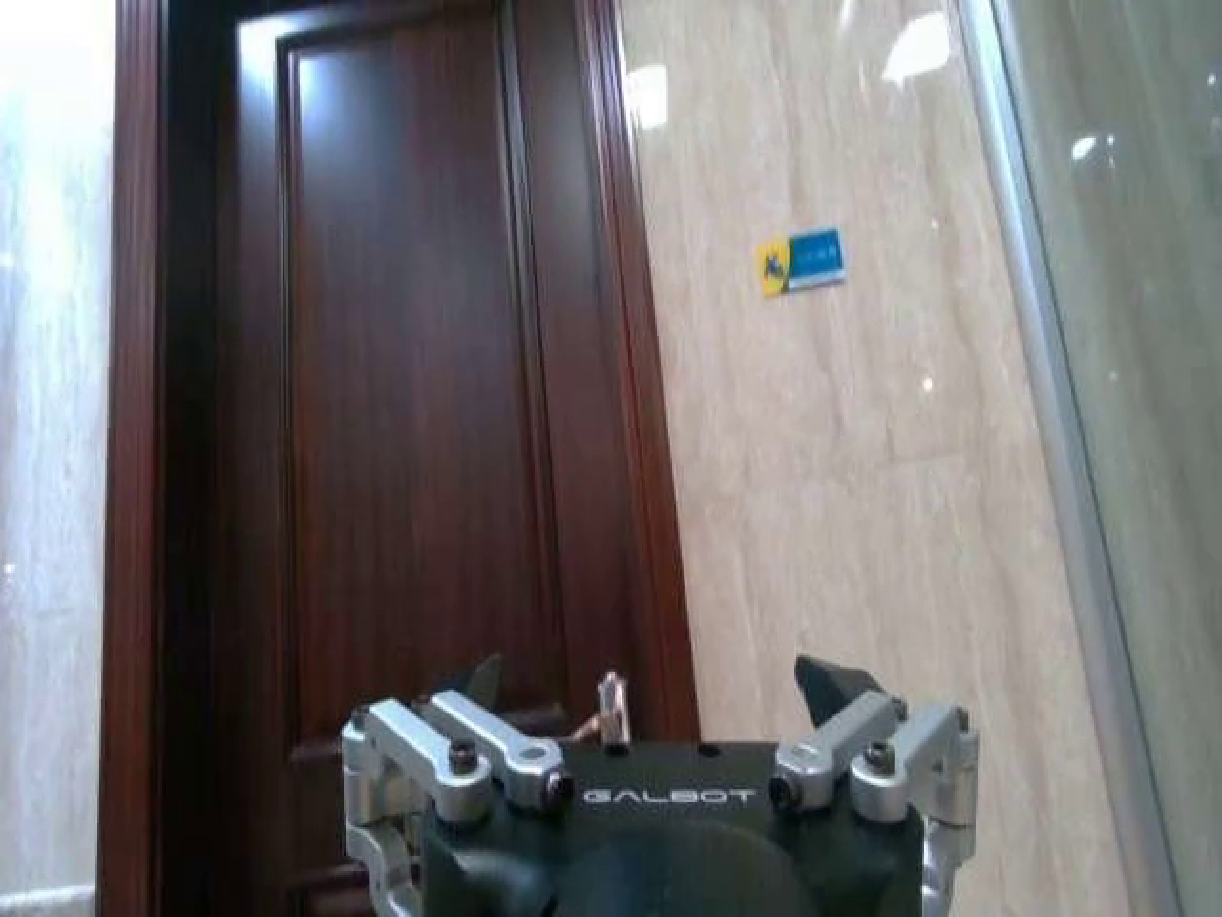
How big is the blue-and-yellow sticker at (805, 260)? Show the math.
Real span ≈ 12.6 cm
Opposite edges: (758, 271), (843, 252)
Span in pixels = sqrt((843 - 758)^2 + (271 - 252)^2) = 87 px
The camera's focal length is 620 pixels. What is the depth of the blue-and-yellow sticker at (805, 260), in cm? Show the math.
Distance = focal length * real span / span in pixels = 620 * 12.6 / 87 = 89.8 cm
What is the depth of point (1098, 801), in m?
0.754
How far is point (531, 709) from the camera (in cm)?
94.1
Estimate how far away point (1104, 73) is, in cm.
75.1
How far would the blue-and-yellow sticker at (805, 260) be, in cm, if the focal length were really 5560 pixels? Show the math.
Distance = focal length * real span / span in pixels = 5560 * 12.6 / 87 = 805.2 cm
